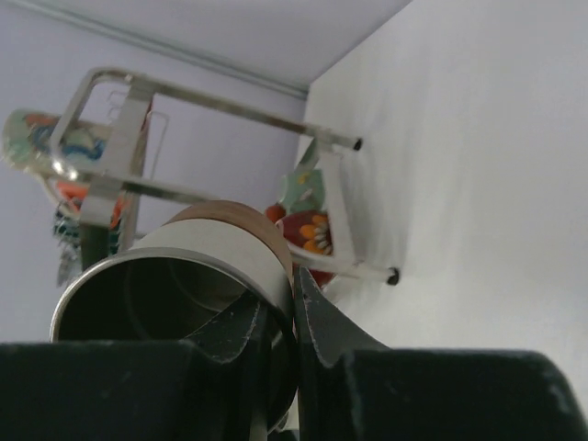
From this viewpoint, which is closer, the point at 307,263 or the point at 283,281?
the point at 283,281

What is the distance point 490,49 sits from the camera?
1.280ft

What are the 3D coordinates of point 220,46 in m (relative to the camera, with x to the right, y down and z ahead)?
(-0.173, -0.415, 0.836)

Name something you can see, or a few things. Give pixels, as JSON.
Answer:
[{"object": "cup", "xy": [197, 266]}]

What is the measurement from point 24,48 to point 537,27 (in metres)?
0.94

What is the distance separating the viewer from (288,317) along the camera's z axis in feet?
0.35

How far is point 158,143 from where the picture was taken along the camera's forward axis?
87.4 centimetres

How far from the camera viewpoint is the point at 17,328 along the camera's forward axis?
2.570 ft

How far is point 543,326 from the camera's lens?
0.921 feet

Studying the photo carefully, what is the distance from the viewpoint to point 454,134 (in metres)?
0.42

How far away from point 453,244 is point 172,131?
0.73 metres

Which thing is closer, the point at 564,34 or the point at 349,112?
the point at 564,34

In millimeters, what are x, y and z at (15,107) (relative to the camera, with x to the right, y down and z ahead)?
(-603, -252, 770)

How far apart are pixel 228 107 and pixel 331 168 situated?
182mm

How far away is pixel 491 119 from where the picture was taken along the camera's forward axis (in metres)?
0.37

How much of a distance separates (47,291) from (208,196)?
24.93 inches

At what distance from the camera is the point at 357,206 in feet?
1.94

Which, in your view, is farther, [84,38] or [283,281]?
[84,38]
